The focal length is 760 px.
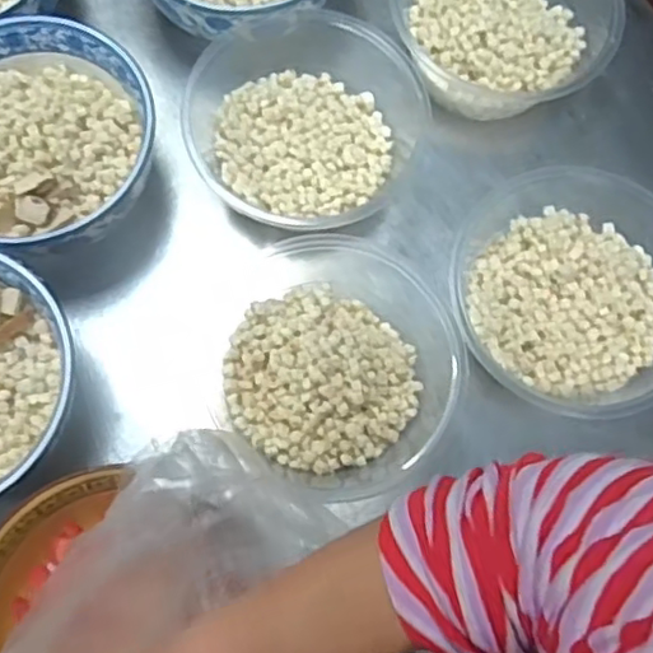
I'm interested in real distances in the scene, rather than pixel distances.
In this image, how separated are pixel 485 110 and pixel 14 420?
0.408 meters

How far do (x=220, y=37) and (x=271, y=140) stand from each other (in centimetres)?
8.6

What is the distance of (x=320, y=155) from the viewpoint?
0.544 m

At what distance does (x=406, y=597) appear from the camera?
1.033ft

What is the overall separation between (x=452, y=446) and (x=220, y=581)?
7.47 inches

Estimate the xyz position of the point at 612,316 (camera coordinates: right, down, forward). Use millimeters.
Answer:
(195, -7, 528)

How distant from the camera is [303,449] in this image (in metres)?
0.491

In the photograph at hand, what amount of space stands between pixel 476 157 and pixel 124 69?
27.6 centimetres

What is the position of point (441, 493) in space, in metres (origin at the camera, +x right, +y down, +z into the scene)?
(0.050, 0.074, 0.338)

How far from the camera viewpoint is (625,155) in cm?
63.3

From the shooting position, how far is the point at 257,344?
50.1 cm

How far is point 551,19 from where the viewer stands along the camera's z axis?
1.997ft

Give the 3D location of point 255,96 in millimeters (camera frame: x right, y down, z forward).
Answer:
(-54, -170, 556)

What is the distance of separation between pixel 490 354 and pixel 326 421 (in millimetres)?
119

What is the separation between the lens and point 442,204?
23.20 inches

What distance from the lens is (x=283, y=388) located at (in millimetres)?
491

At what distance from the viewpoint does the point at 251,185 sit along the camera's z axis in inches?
21.12
